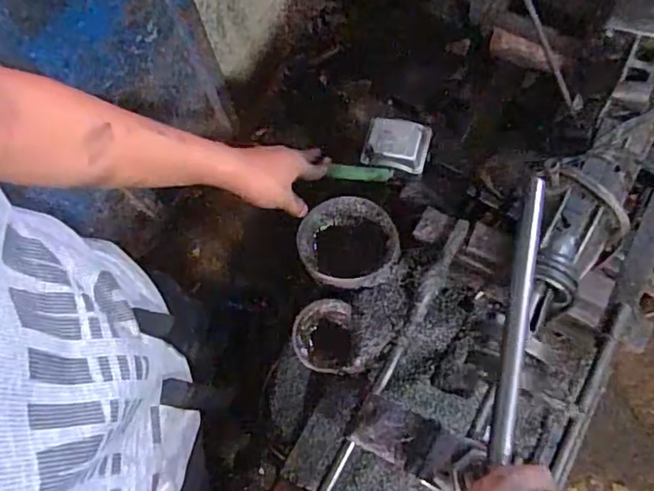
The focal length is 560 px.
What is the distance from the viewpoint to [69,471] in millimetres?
314

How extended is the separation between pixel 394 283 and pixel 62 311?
0.393 metres

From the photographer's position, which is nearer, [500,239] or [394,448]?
[394,448]

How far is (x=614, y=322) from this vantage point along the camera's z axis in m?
0.616

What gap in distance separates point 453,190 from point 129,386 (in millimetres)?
486

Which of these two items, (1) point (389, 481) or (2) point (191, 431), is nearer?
(2) point (191, 431)

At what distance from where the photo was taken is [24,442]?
286 mm

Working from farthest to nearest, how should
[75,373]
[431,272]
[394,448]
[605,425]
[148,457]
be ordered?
[605,425] > [431,272] > [394,448] > [148,457] > [75,373]

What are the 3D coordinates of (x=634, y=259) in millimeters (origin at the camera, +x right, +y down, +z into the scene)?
(415, 18, 742)

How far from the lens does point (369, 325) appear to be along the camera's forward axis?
64.0cm

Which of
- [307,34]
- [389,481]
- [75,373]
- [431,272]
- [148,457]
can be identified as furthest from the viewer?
[307,34]

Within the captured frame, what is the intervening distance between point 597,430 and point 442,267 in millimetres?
831

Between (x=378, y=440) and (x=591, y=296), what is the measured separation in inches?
11.72

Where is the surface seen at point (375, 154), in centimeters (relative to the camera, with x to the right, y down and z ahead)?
(6.6, -12.3, 75.4)

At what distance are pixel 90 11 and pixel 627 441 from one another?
132.2 cm

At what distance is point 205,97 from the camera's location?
1194mm

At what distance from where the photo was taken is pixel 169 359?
511 mm

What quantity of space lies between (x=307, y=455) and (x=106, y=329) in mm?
387

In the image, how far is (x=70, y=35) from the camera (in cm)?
85.2

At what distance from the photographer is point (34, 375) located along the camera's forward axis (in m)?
0.307

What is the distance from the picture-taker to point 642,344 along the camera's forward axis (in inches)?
46.90

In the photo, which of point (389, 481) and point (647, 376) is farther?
point (647, 376)

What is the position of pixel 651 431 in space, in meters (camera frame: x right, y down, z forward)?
(0.705, 0.403, 1.191)
